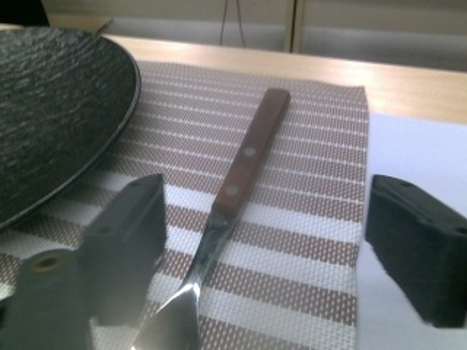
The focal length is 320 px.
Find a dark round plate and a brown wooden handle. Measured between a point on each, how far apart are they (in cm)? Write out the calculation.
Dark round plate: at (34, 88), depth ≈ 21.0 cm
Brown wooden handle: at (238, 183), depth ≈ 15.2 cm
Offset in the image plane ≈ 14.9 cm
Depth offset = 21.0 - 15.2 = 5.8 cm
Straight-line distance = √(offset in the image plane² + depth offset²) = √(14.9² + 5.8²) = 16.0 cm
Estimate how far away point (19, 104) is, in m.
0.200
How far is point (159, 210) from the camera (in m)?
0.092
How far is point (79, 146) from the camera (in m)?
0.161
